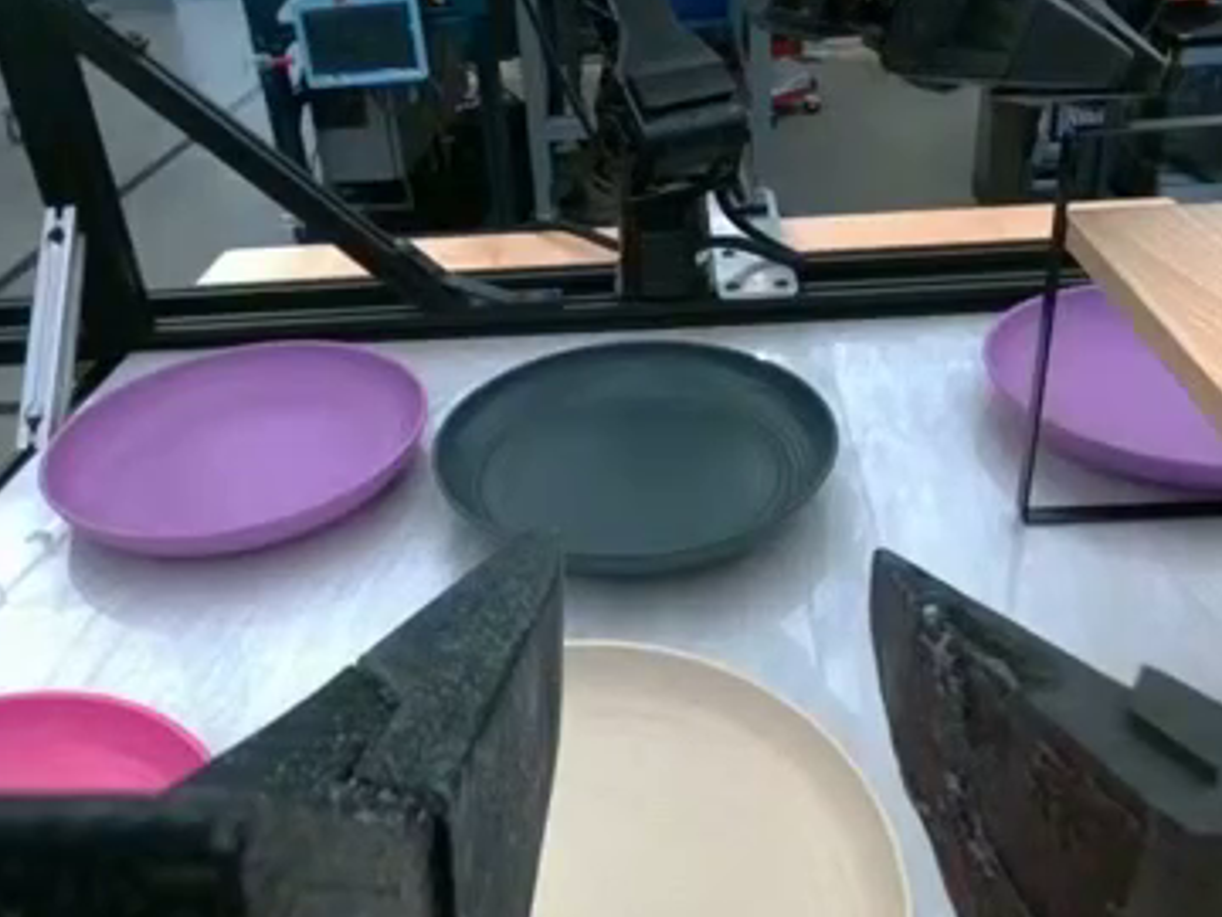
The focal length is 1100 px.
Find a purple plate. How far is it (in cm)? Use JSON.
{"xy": [256, 439], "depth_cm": 59.3}
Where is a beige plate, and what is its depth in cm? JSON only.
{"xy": [721, 877], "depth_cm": 34.0}
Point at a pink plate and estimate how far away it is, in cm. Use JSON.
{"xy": [35, 742], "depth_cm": 39.5}
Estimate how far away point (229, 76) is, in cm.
415.4
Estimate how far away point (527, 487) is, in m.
0.535
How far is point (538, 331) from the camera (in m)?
0.685
